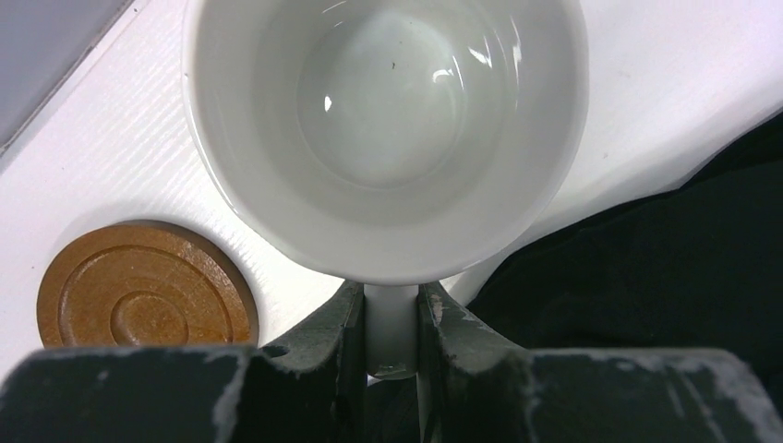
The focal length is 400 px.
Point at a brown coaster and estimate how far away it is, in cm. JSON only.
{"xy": [142, 285], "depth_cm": 19.7}
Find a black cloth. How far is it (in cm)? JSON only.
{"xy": [659, 276], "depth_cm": 17.0}
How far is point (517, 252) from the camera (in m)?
0.191
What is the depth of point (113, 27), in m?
0.181
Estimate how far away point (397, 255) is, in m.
0.100
